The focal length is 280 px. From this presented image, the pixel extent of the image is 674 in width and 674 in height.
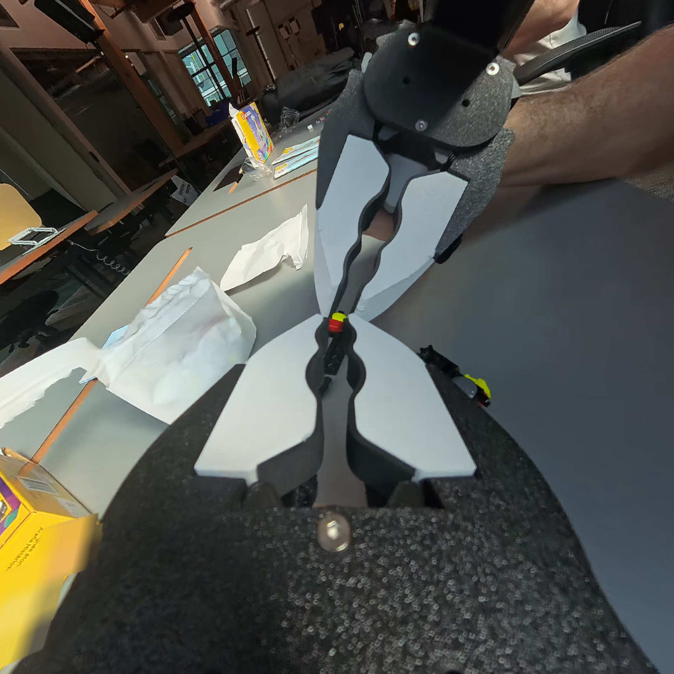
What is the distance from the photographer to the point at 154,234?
377.3cm

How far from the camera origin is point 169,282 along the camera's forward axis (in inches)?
19.62

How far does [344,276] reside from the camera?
0.463ft

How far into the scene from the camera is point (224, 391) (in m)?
0.085

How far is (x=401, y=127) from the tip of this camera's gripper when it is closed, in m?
0.099

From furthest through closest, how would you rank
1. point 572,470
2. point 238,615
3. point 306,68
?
point 306,68, point 572,470, point 238,615

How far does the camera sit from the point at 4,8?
12.108 ft

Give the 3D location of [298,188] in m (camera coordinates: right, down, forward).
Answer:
(-0.082, -0.313, 0.598)

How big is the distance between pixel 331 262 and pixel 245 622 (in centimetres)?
12.9

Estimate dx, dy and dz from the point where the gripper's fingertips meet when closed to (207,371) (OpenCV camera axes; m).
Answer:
(-0.103, 0.037, 0.081)

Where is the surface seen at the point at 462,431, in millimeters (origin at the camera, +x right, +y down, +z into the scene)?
(32, 24, 72)

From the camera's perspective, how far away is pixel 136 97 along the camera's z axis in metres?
3.845

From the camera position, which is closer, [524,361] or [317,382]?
[317,382]

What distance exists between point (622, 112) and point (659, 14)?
780 mm

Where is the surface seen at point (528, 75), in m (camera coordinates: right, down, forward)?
(0.400, -0.547, 0.591)

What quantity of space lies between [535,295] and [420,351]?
0.094m

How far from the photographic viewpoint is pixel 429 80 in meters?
0.137

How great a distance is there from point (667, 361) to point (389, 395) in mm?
161

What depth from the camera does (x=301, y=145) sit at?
2.898 feet

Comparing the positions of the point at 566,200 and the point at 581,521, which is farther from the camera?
the point at 566,200

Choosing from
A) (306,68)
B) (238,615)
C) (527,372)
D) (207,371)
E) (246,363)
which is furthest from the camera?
(306,68)

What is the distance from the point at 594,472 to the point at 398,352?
4.24 inches

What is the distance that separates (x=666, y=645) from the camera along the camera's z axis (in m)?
0.089

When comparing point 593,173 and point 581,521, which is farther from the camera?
point 593,173

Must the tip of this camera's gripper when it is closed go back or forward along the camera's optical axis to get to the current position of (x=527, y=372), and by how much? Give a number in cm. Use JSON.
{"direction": "forward", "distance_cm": 1.9}

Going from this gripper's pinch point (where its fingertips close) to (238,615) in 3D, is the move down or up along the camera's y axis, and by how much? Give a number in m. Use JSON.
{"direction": "down", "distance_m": 0.049}

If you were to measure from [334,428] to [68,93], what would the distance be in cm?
700.6
